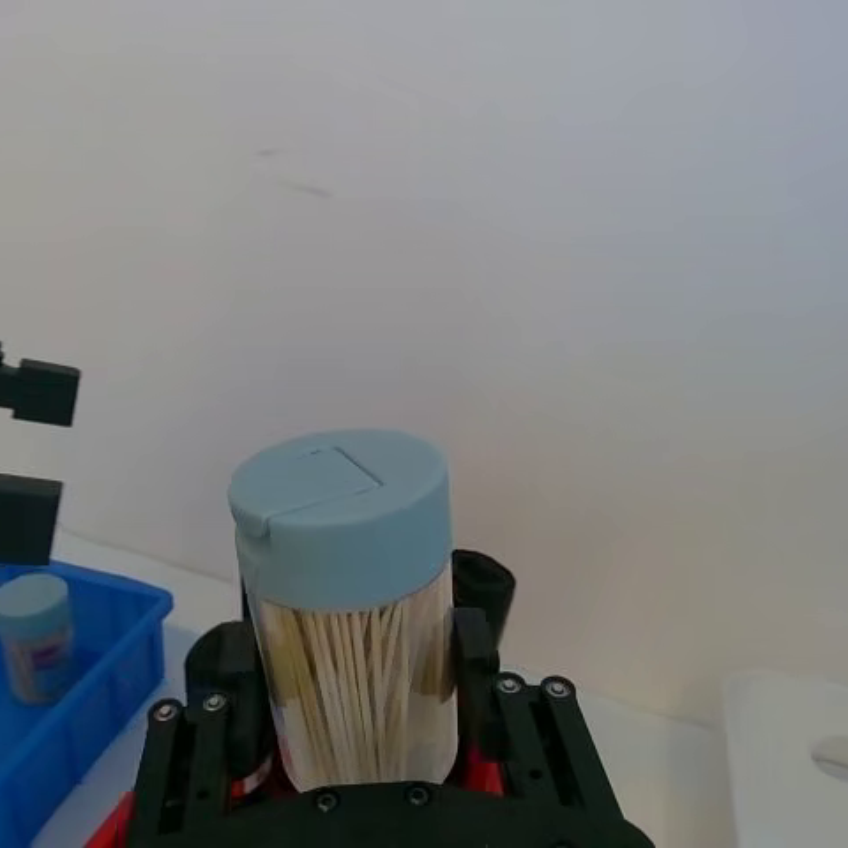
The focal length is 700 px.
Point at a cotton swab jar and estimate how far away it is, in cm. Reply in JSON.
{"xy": [341, 513], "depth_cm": 12.7}
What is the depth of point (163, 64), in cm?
49.0
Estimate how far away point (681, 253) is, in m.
0.399
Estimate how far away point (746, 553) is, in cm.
44.4
